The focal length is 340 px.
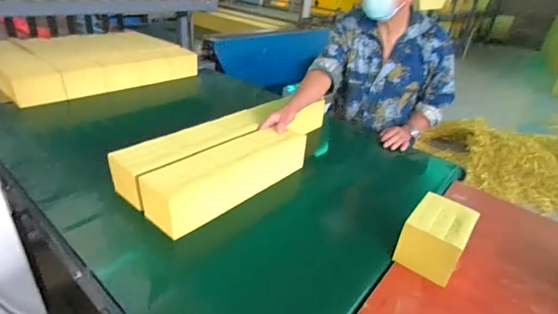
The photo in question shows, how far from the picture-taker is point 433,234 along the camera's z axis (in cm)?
68.5

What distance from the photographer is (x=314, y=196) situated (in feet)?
4.936

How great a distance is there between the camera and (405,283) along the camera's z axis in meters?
0.712

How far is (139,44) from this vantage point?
1689 millimetres

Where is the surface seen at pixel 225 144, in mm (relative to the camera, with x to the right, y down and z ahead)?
(-139, -32, 868)

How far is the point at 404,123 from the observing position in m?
1.318

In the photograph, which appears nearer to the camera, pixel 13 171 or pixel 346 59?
pixel 13 171

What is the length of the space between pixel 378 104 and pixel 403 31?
0.873ft

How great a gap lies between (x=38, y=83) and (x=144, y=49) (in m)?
0.551

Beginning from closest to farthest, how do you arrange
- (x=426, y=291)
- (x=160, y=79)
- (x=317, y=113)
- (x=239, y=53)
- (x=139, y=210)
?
(x=426, y=291) → (x=139, y=210) → (x=317, y=113) → (x=160, y=79) → (x=239, y=53)

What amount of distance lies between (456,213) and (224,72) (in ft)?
5.179

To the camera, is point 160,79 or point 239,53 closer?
point 160,79

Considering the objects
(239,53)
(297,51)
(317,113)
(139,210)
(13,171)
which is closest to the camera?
(139,210)

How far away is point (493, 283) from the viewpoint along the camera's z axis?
73.6cm

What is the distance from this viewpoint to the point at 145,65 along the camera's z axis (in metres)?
1.490

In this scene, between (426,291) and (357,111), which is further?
(357,111)

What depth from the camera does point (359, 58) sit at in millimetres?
1260

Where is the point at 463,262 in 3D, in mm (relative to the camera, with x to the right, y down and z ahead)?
(404, 230, 750)

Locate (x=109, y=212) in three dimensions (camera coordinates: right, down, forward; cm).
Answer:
(-39.4, 12.8, 77.5)

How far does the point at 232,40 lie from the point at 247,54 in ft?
0.450

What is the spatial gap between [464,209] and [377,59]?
0.675 meters

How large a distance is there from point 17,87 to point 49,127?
0.179 metres

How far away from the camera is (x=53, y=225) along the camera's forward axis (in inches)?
28.11
